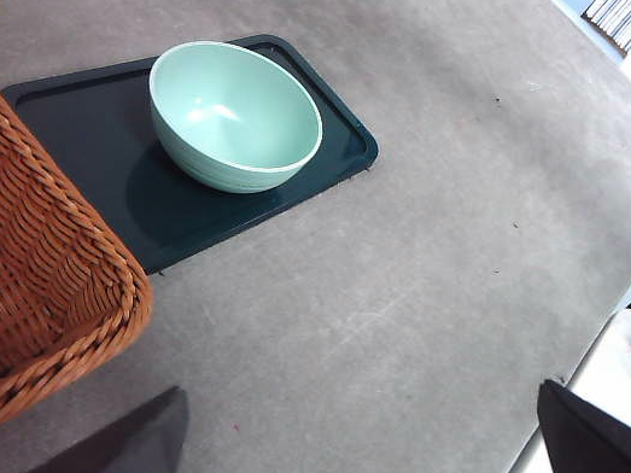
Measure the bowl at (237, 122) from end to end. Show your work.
Physical size: about 12.2 cm
Opposite edges: (166, 52), (291, 176)
Apparent size = sqrt((291 - 166)^2 + (176 - 52)^2) = 176 px
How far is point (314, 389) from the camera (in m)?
0.361
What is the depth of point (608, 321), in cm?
54.2
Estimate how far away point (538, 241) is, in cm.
55.7
